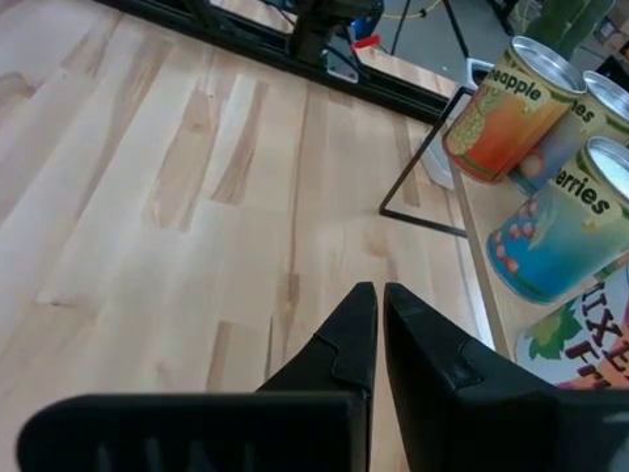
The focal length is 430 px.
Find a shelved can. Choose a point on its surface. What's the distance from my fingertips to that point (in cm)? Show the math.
Where the fingertips would meet: pixel (389, 309), depth ~ 10.9 cm
Shelved can: pixel (604, 203), depth ~ 23.9 cm
Ahead = object depth - fingertip depth = 23.9 - 10.9 = 13.0 cm
Right of the fingertips ~ 13.3 cm
Down from the fingertips ~ -3.6 cm
Straight-line distance = sqrt(ahead**2 + right**2 + down**2) = sqrt(13.0**2 + 13.3**2 + (-3.6)**2) = 18.9 cm
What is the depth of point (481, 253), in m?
0.313
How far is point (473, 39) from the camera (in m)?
3.415
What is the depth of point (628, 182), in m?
0.244
